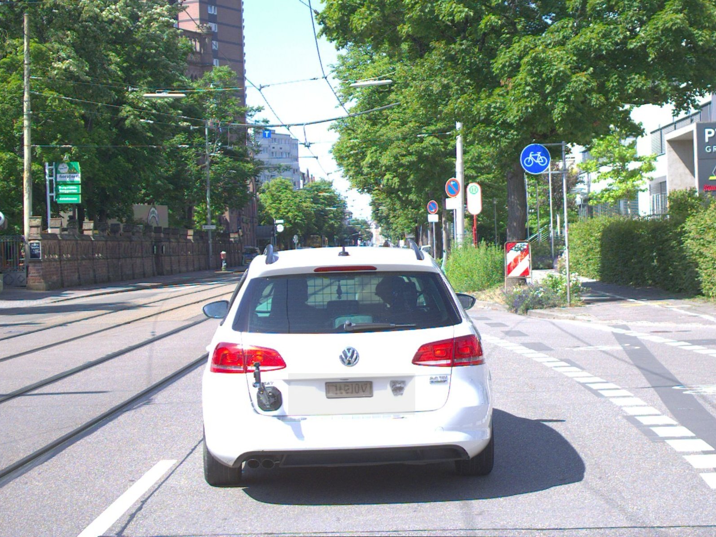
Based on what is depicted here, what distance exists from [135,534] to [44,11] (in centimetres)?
6618

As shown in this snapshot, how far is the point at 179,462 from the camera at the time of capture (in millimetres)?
10761

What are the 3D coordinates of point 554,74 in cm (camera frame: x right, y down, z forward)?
(386, -379, 3001)

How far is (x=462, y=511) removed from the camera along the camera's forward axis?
331 inches

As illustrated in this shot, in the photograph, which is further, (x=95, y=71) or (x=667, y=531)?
(x=95, y=71)

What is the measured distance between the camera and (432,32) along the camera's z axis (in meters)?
35.8

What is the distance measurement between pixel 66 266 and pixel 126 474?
52458mm

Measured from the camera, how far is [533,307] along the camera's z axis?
101ft

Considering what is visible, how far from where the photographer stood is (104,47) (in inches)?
2894

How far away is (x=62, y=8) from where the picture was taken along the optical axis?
71.2m

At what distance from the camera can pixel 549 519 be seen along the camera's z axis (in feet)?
27.4

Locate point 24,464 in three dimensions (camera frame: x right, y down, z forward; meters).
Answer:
(-2.38, 1.39, 11.01)

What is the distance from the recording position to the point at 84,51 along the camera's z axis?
231 feet

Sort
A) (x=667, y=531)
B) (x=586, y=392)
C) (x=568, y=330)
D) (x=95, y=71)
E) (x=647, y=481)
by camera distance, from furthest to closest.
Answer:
(x=95, y=71), (x=568, y=330), (x=586, y=392), (x=647, y=481), (x=667, y=531)

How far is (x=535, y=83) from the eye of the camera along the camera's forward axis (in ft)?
97.8

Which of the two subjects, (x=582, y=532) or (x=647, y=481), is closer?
(x=582, y=532)

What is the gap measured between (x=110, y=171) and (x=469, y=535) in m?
72.1

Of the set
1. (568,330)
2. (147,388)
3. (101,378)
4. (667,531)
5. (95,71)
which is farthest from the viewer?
(95,71)

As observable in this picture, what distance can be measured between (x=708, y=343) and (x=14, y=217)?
39353mm

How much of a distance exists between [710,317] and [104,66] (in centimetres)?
4993

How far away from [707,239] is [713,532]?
24.4 meters

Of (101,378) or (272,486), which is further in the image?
(101,378)

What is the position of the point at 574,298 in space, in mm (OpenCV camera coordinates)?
(4430, 601, 31281)
